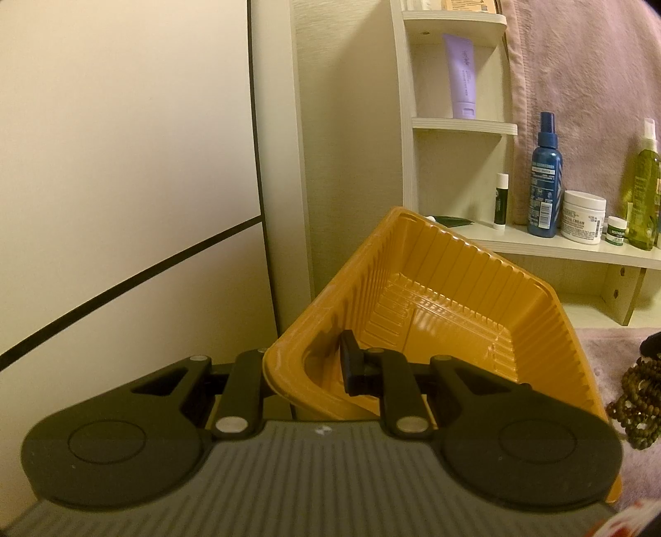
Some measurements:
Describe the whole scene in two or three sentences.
A dark gripper with a ribbed grey base is in the foreground, with a ribbed orange plastic tray at its jaws. Behind it, pale shelves hold various bottles, jars and a tube, with pinkish fabric behind and below them. Large pale panels separated by dark gaps fill the left side.
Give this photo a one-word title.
Gripper
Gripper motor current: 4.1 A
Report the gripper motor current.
4.1 A
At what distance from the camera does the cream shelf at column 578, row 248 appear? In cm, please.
26.9 cm
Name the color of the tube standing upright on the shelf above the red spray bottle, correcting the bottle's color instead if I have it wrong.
Blue
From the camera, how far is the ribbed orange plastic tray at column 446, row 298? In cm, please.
31.7 cm
